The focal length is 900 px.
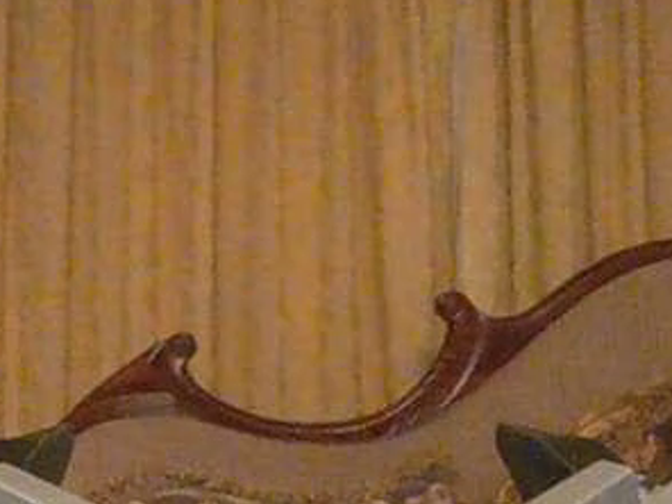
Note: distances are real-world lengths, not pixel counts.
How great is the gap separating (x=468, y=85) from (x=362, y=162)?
1.142ft

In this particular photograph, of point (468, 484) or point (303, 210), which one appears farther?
point (303, 210)

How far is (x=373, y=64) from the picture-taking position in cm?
235.7

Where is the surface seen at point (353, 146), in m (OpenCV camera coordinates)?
(0.041, -0.278, 2.361)

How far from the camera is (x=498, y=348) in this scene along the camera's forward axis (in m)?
1.89

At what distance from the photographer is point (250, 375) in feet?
7.68

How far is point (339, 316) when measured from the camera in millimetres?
2376

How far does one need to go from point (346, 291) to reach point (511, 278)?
434 mm

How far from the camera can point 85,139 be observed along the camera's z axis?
7.432ft

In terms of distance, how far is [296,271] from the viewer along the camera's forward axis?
92.61 inches

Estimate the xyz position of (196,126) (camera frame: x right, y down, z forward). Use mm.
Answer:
(-365, -329, 2302)

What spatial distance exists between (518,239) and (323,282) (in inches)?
20.61

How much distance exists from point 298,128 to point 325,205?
21.4cm

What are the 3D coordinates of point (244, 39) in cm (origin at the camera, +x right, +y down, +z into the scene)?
(-24.2, -55.6, 231.8)

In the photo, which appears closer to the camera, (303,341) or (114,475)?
(114,475)

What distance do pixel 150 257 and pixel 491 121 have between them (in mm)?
961

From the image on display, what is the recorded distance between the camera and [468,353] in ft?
6.20

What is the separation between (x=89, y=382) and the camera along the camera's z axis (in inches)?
89.39

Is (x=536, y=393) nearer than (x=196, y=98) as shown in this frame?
Yes

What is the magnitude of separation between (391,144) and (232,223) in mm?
463

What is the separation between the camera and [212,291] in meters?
2.32
